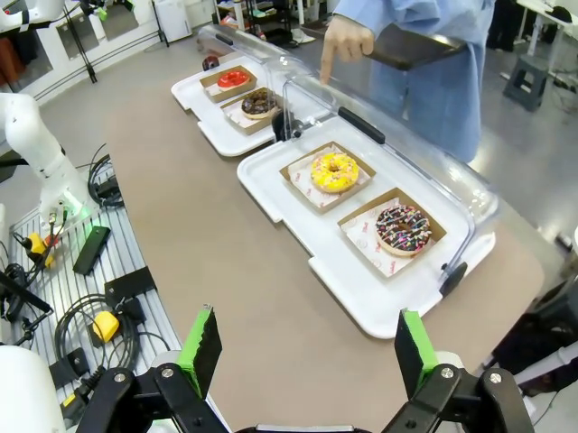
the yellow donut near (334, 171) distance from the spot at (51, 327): 0.79 m
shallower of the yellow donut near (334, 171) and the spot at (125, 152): the yellow donut near (334, 171)
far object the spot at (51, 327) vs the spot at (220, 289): the spot at (51, 327)
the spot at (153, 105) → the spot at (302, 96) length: 0.60 m
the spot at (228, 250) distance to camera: 0.58 m
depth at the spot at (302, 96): 0.56 m
